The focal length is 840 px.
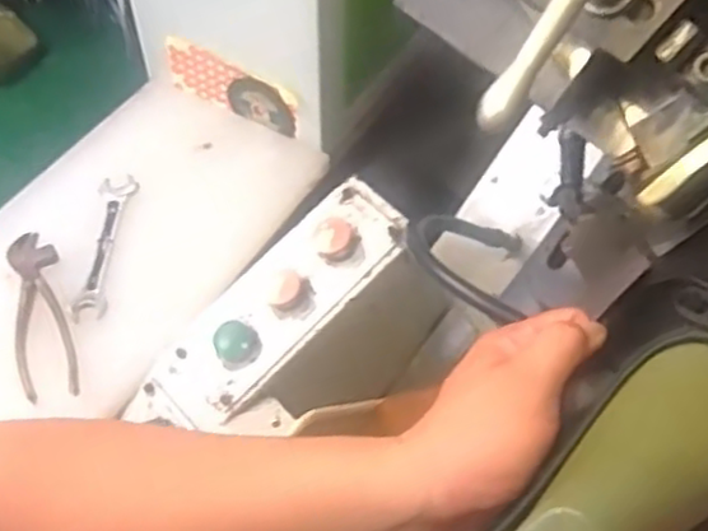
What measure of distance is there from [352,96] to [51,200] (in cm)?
33.3

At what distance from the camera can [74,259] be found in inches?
32.28

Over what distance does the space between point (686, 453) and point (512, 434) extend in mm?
70

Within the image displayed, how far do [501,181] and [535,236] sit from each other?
6.5cm

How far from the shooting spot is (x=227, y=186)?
2.918 feet

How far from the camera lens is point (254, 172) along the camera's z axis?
0.900m

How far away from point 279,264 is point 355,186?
0.314 feet

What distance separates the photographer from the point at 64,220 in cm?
84.4

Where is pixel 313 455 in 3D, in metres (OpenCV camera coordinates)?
(-0.018, 0.086, 0.380)

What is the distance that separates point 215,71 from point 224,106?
2.05 inches

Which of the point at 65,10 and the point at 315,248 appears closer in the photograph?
the point at 315,248

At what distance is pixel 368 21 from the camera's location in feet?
2.996

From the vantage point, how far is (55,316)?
2.579 feet

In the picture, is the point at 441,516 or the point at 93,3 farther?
the point at 93,3

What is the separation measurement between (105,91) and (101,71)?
26 millimetres

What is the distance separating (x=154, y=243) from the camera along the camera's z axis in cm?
84.3

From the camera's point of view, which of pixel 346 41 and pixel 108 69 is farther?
pixel 108 69

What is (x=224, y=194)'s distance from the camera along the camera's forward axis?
0.884m

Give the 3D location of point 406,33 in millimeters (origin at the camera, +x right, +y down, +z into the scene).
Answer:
(63, -271, 987)

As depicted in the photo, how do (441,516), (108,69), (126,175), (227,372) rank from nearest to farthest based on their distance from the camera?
1. (441,516)
2. (227,372)
3. (126,175)
4. (108,69)

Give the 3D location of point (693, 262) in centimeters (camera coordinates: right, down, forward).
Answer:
(15.1, -0.1, 36.8)

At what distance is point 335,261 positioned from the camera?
713 mm

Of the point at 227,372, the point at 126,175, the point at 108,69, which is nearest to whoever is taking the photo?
the point at 227,372
